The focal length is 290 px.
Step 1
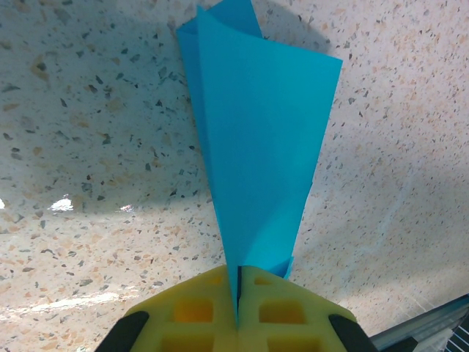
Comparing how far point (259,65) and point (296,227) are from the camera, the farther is point (296,227).
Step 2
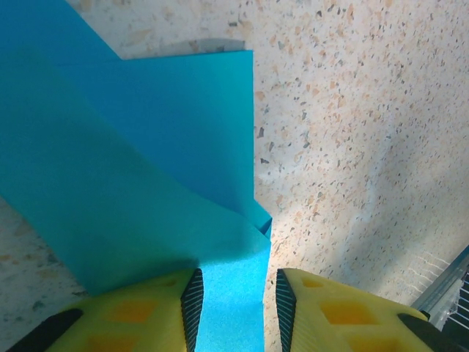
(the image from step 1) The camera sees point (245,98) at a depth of 10.5 cm.
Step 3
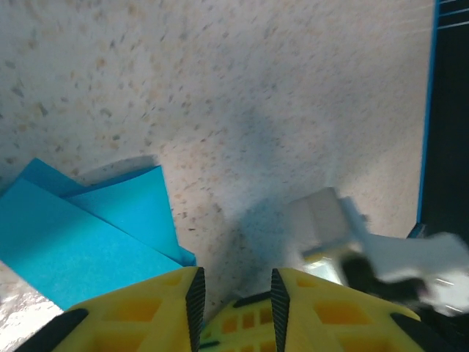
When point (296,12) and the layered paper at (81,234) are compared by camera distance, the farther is point (296,12).
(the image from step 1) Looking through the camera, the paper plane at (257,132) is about 11.5 cm away.
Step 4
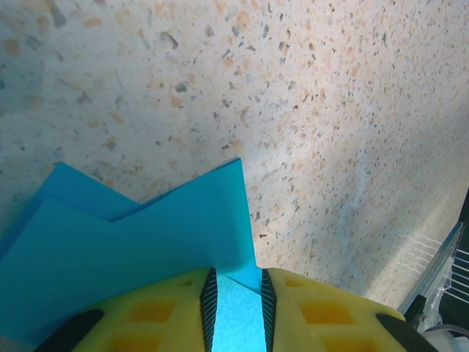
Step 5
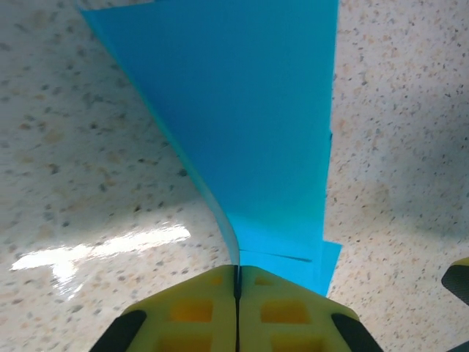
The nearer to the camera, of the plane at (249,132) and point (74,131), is point (74,131).
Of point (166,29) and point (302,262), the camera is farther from point (302,262).
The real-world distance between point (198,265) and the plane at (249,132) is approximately 6.5 cm.
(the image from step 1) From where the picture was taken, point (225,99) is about 10.1 cm away.
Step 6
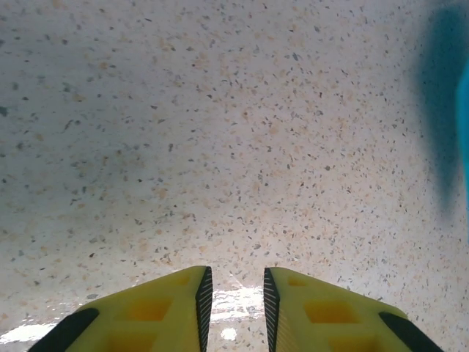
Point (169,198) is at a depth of 15.0 cm.
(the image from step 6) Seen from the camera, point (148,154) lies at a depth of 14.6 cm.
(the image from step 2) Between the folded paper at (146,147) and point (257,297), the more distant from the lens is point (257,297).
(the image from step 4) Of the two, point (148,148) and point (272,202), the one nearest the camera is point (148,148).
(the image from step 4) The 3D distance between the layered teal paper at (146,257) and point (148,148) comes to 2.9 cm.
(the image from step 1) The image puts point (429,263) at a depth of 30.5 cm.
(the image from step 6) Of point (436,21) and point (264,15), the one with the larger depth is point (436,21).
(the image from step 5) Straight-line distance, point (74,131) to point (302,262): 12.7 cm.
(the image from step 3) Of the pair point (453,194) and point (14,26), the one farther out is point (453,194).
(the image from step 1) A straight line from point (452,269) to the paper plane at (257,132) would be 38.8 cm long.
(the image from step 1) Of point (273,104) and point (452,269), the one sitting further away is point (452,269).
